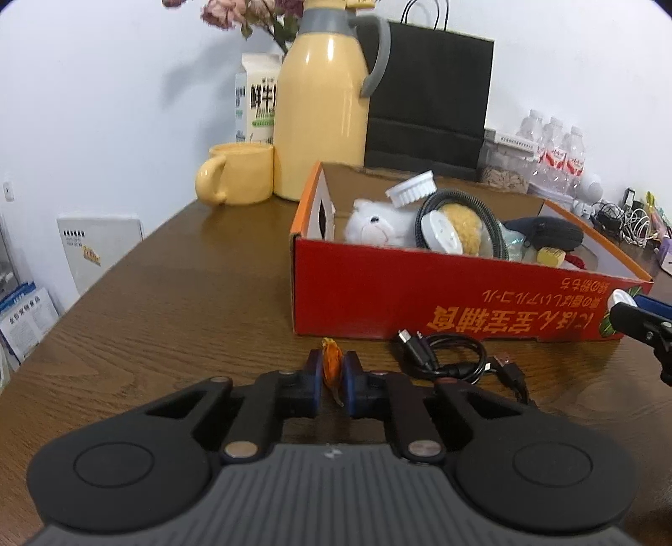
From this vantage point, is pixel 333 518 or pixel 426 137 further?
pixel 426 137

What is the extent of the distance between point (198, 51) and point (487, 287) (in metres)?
0.749

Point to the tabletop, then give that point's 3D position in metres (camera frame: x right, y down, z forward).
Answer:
(168, 328), at (-0.117, 0.034, 0.199)

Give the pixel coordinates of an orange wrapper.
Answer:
[331, 366]

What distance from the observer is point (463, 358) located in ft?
0.637

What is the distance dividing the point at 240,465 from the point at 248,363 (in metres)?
0.134

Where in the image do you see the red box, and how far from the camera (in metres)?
[420,294], 0.181 metres

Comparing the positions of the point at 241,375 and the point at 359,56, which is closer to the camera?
the point at 241,375

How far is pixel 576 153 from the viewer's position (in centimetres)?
52.4

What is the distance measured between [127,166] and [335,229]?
27.22 inches

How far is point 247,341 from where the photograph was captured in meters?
0.197

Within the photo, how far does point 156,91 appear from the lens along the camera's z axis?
1.876 ft

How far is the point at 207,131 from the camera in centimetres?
62.8

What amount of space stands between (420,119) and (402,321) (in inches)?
17.62

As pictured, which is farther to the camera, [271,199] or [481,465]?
[271,199]

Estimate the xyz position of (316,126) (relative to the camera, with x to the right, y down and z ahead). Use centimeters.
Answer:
(-2.3, -20.6, 38.2)

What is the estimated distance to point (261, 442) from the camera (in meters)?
0.061

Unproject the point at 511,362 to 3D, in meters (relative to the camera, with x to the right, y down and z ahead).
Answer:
(0.118, 0.055, 0.180)

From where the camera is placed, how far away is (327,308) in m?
0.189

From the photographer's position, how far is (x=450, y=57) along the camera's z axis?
16.63 inches
